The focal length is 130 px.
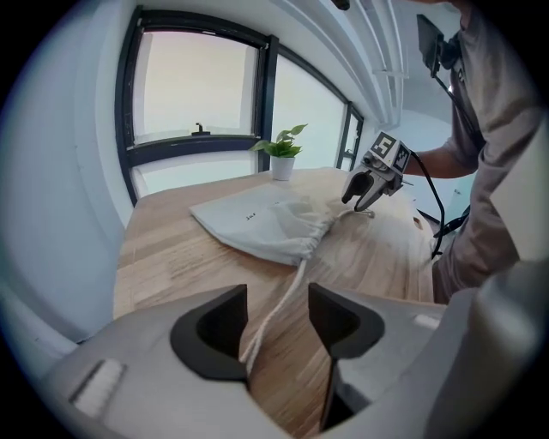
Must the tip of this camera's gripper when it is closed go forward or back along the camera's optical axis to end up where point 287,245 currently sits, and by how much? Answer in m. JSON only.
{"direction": "forward", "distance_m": 0.060}

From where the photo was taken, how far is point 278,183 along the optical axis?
491mm

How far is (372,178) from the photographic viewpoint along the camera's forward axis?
0.261 m

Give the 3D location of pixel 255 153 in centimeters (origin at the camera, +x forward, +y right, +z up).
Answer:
(93.4, -16.0, 52.8)

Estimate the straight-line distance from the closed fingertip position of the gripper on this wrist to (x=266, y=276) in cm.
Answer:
5.4

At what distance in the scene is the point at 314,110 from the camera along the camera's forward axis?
3.708 feet

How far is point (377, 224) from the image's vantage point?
0.290m

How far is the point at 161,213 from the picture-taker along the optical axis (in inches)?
10.14

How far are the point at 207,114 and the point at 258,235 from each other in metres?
0.872

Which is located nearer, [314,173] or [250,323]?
[250,323]

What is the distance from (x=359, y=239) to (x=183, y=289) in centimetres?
30.5

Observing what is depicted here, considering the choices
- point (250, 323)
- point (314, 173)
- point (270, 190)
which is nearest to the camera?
point (250, 323)

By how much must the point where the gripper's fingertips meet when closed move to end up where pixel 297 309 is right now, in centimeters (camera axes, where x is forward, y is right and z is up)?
(1.4, 1.5, -4.3)

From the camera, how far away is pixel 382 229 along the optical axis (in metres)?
0.272

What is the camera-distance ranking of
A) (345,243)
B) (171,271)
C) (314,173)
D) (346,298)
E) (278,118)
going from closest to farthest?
(346,298) < (171,271) < (345,243) < (314,173) < (278,118)

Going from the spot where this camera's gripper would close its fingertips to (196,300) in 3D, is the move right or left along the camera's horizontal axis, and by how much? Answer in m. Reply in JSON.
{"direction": "left", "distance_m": 0.051}

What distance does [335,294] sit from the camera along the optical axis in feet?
0.227

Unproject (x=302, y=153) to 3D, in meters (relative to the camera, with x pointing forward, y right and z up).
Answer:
(1.309, 0.291, 0.753)

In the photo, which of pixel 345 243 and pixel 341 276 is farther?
pixel 345 243

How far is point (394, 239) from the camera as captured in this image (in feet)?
0.781

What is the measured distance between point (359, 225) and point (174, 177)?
3.001ft

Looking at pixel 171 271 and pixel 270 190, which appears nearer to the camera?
pixel 171 271

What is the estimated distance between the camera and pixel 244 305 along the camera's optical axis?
3.20 inches

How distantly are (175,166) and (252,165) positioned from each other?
1.816ft

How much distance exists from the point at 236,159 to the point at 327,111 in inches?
55.02

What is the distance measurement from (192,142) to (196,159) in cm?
10.5

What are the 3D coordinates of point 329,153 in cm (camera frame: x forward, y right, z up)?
(172.7, 80.8, 102.9)
